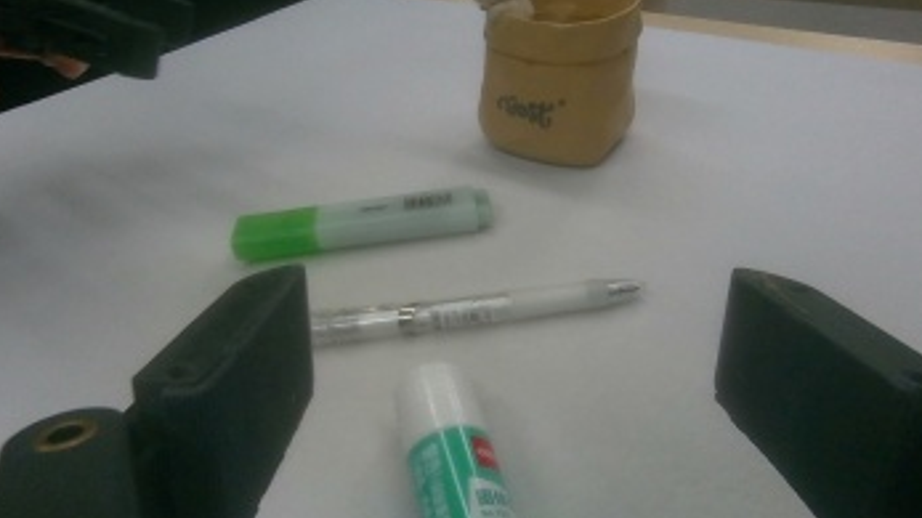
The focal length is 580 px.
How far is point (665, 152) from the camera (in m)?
0.317
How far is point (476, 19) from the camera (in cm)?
52.0
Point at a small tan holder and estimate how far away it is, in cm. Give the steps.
Location: (559, 94)
Opposite edges: (486, 64), (631, 77)
Size in pixels = sqrt((631 - 486)^2 + (77 - 64)^2) = 146 px
True size: about 7.5 cm
Distance = focal length * true size / size in pixels = 580 * 7.5 / 146 = 29.8 cm
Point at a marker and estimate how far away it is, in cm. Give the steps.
Location: (439, 213)
Opposite edges: (231, 241), (489, 206)
Size in pixels = sqrt((489 - 231)^2 + (241 - 206)^2) = 260 px
True size: about 12.1 cm
Distance = focal length * true size / size in pixels = 580 * 12.1 / 260 = 27.0 cm
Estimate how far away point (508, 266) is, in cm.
25.5
